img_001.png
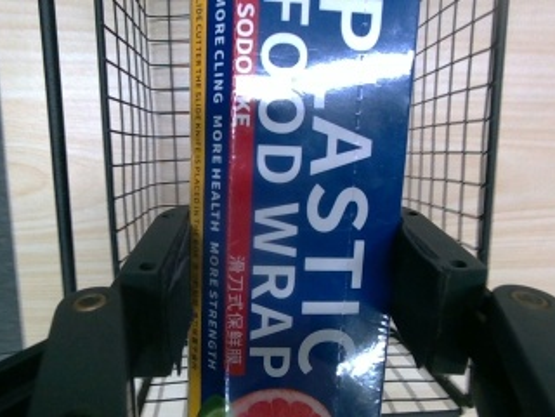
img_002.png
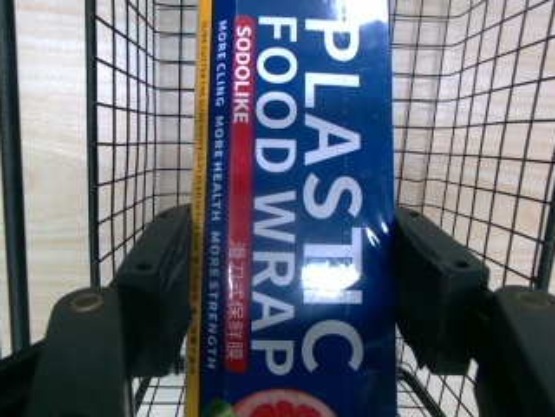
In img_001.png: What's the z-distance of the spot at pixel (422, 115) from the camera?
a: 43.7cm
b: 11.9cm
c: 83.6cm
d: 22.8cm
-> d: 22.8cm
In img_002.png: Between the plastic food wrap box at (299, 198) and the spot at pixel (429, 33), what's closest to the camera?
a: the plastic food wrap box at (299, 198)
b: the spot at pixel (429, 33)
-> a: the plastic food wrap box at (299, 198)
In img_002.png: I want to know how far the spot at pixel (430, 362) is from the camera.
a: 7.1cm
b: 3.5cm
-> a: 7.1cm
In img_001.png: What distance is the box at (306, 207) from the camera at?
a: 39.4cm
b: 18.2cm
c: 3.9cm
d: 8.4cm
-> d: 8.4cm
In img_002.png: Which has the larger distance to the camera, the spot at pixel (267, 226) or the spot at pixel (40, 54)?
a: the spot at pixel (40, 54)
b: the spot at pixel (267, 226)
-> a: the spot at pixel (40, 54)
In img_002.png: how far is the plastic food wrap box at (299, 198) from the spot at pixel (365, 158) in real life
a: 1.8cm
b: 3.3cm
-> a: 1.8cm
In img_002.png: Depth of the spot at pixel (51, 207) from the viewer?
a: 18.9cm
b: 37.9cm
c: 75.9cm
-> a: 18.9cm
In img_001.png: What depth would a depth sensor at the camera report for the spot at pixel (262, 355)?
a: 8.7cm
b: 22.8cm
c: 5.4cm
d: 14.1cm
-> a: 8.7cm
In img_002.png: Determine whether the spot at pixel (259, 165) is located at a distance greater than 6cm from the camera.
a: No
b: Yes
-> b: Yes
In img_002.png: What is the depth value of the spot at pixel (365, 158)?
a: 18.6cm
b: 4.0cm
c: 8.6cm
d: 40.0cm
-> c: 8.6cm
